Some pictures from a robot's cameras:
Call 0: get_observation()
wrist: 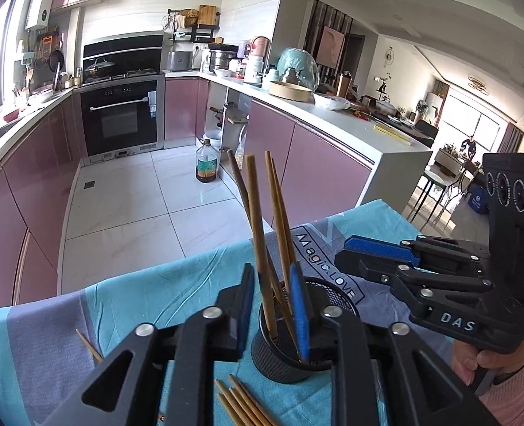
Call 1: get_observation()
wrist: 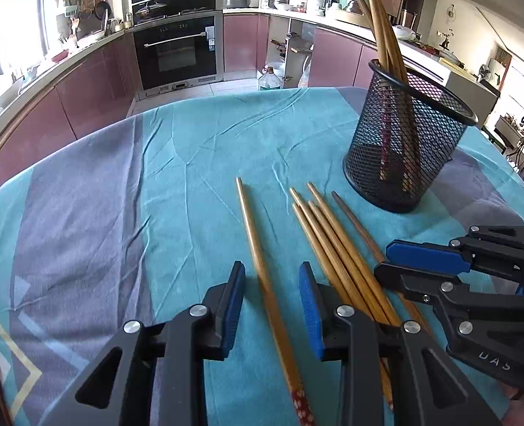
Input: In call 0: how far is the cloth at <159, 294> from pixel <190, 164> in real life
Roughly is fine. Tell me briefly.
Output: 185 cm
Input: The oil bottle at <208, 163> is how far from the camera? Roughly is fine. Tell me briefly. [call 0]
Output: That's 167 cm.
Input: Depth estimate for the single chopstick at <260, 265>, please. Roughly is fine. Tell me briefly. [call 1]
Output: Depth: 13 cm.
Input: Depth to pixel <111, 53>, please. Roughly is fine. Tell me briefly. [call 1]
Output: Around 106 cm.
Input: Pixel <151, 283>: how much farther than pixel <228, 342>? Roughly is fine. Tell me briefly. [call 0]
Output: The gap is 19 cm.
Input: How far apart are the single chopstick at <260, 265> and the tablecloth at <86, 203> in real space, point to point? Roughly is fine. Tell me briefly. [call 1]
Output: That's roughly 16 cm.
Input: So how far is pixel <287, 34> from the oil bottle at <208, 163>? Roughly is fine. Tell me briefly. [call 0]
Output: Estimated: 120 cm.
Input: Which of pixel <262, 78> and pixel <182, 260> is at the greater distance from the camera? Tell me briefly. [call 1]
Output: Pixel <262, 78> is deeper.
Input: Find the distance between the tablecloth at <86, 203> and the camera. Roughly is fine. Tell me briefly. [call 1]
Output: Around 15 cm.
